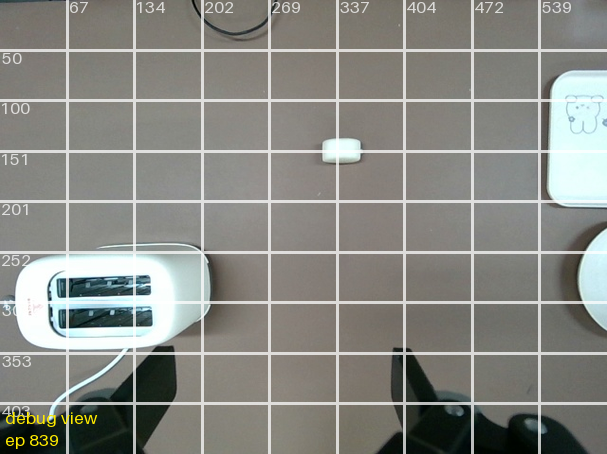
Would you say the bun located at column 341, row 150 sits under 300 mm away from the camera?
Nope

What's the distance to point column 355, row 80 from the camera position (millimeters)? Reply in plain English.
Looking through the camera, point column 355, row 80 is about 617 mm away.

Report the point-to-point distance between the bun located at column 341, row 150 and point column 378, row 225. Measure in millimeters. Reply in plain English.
A string stretched from the bun located at column 341, row 150 to point column 378, row 225 would measure 140 mm.

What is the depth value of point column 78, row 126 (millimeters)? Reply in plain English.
The range from the camera to point column 78, row 126 is 638 mm.

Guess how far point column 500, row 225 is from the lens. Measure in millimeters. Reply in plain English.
From the viewpoint of this photo, point column 500, row 225 is 610 mm away.

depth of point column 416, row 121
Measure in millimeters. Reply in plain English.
Point column 416, row 121 is at a depth of 614 mm.

